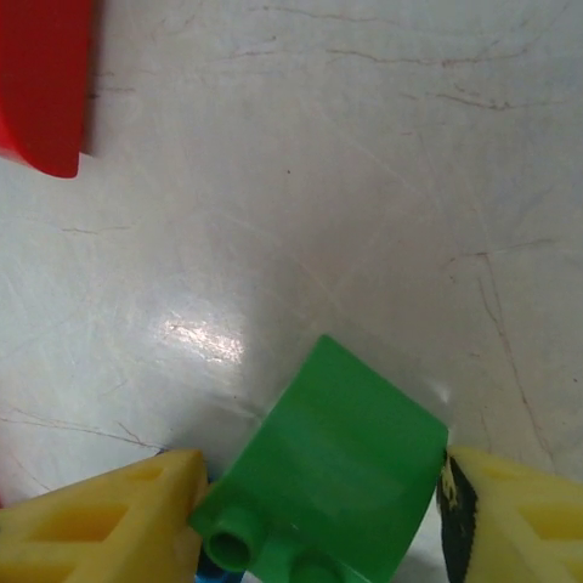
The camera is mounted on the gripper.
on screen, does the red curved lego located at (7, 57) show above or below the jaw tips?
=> Above
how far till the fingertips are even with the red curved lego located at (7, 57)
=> 0.9 centimetres
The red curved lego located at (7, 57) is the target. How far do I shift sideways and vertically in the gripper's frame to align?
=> Left: 4.6 centimetres / up: 7.3 centimetres
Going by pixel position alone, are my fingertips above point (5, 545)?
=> Yes
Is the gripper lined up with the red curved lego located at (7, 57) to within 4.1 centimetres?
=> No
